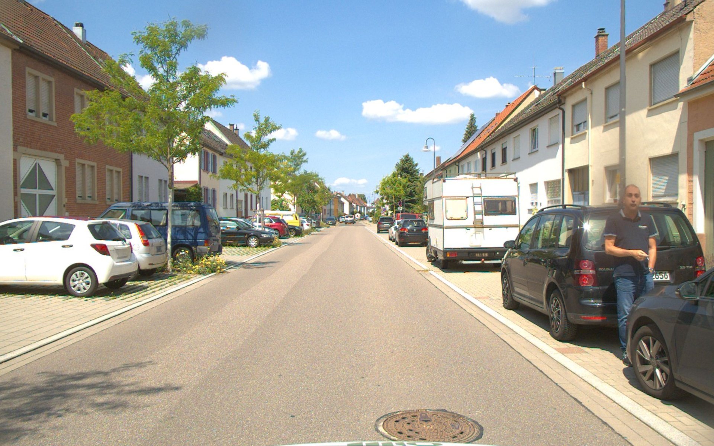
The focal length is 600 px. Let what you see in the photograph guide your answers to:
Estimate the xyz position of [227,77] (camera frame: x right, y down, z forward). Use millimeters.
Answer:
(-4169, -4168, 18522)

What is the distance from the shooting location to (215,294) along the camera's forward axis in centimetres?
1244

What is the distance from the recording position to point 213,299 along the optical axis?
1181 centimetres

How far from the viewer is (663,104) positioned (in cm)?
1825

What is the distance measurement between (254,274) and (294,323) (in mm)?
8148

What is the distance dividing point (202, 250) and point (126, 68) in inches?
220

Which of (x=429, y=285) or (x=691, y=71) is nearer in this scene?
(x=429, y=285)

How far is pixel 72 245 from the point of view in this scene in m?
11.7

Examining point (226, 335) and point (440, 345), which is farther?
point (226, 335)

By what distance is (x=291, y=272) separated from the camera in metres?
17.1

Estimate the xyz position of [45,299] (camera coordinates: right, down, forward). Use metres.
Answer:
(-6.05, 1.46, 11.46)

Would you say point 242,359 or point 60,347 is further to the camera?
point 60,347

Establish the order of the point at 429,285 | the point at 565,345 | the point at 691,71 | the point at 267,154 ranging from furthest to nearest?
1. the point at 267,154
2. the point at 691,71
3. the point at 429,285
4. the point at 565,345

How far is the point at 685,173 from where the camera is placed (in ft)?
55.9

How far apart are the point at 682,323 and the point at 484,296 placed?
7082 mm

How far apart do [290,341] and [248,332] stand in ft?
3.29

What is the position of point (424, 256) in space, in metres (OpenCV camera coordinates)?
(2.46, 1.42, 24.05)

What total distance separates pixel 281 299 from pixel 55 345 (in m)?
4.47

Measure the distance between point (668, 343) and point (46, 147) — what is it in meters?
23.8

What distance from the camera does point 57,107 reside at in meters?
24.2

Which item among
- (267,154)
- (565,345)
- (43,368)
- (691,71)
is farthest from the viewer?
(267,154)

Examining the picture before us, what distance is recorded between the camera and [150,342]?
25.3 ft

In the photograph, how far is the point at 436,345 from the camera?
7345mm
